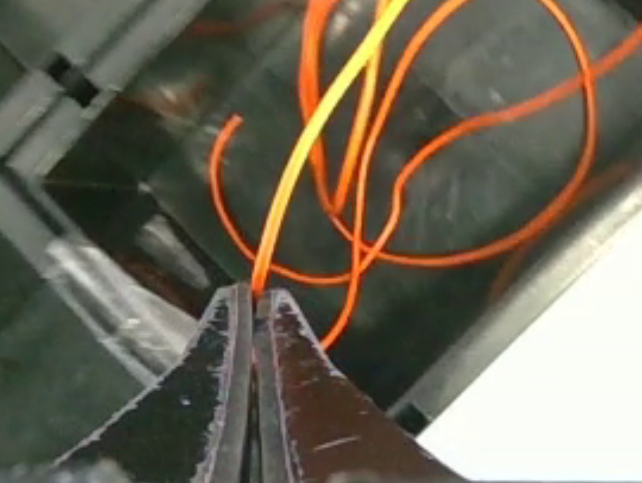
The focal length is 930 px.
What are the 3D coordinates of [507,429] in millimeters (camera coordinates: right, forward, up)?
(57, 294, -58)

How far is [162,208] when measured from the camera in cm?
30.2

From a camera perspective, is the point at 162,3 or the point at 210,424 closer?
the point at 210,424

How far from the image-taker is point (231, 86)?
297 millimetres

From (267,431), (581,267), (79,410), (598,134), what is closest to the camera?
(267,431)

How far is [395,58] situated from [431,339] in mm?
87

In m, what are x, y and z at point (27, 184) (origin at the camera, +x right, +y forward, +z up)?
(-0.073, 0.227, 0.014)

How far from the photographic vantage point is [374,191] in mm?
292

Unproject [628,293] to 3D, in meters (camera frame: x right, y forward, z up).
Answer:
(0.093, 0.287, -0.016)

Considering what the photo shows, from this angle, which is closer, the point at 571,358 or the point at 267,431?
the point at 267,431

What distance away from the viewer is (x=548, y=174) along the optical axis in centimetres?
28.4

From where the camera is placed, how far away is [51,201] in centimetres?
22.8

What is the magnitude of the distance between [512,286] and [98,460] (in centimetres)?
14.8

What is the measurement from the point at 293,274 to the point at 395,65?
2.86 inches

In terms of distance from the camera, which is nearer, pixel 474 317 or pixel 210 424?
pixel 210 424

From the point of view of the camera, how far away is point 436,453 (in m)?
0.297

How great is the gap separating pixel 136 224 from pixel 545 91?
0.128 meters

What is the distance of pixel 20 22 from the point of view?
1.010 ft

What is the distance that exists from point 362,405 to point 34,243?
14.4 cm

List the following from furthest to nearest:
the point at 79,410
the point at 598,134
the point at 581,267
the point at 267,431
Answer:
1. the point at 79,410
2. the point at 598,134
3. the point at 581,267
4. the point at 267,431

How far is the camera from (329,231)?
11.61 inches

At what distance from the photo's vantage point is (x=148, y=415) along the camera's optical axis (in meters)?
0.095

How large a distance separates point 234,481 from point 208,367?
3.3 cm
